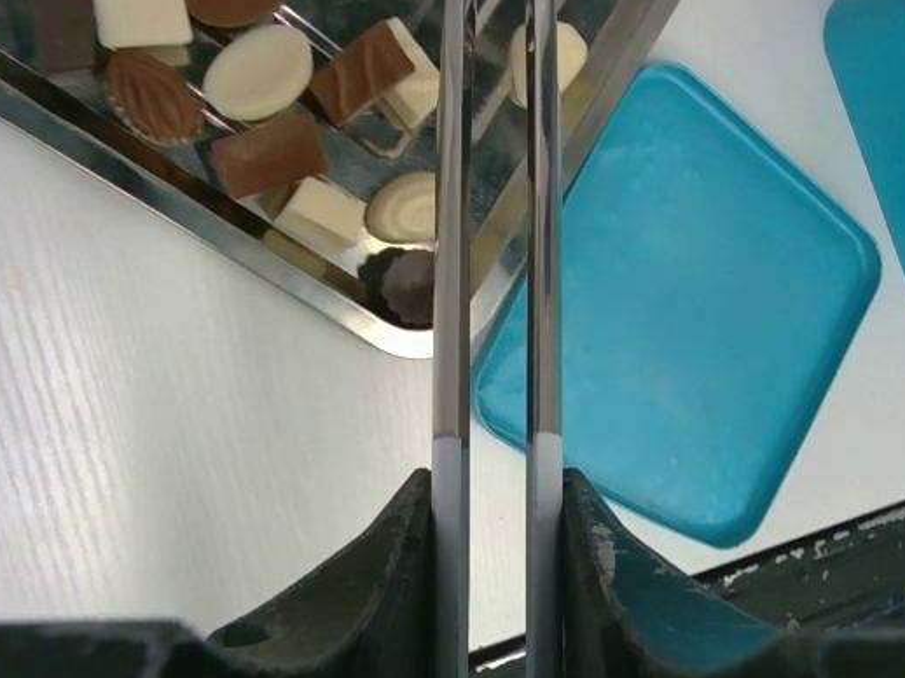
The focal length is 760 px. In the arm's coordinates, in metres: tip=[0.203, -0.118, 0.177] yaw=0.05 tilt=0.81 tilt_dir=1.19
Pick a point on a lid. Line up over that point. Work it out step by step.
Lid: pixel (720, 268)
Spot straight below the gripper: (333, 367)
Gap right in the picture ≈ 0.190 m
Gap up in the picture ≈ 0.037 m
Picture right, in the arm's axes = (cos(yaw), sin(yaw)) = (cos(0.05), sin(0.05)) = (0.999, 0.050)
Picture up, in the arm's axes = (-sin(yaw), cos(yaw)) = (-0.050, 0.999)
Move = gap right × picture right + gap up × picture up = 0.190 × (0.999, 0.050) + 0.037 × (-0.050, 0.999) = (0.188, 0.046) m
Target = tip + move = (0.203, -0.118) + (0.188, 0.046) = (0.391, -0.072) m
Length of the move = √(0.188² + 0.046²) = 0.194 m
Already lined up (within 0.02 m)? 0.194 ≥ 0.02, so no
